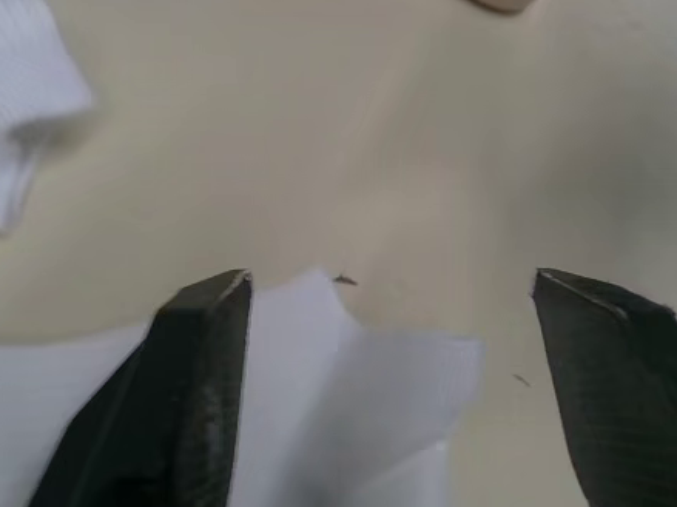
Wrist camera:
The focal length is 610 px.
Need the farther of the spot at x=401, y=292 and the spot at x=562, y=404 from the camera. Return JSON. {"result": "spot at x=401, y=292"}
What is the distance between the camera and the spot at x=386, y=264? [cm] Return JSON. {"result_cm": 19.5}
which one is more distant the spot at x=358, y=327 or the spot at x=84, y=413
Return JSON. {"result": "spot at x=358, y=327"}
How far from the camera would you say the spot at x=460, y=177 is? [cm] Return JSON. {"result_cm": 23.3}
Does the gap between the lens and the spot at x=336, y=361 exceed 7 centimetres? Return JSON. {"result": true}
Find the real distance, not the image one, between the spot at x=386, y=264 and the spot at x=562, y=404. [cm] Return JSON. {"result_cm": 10.7}
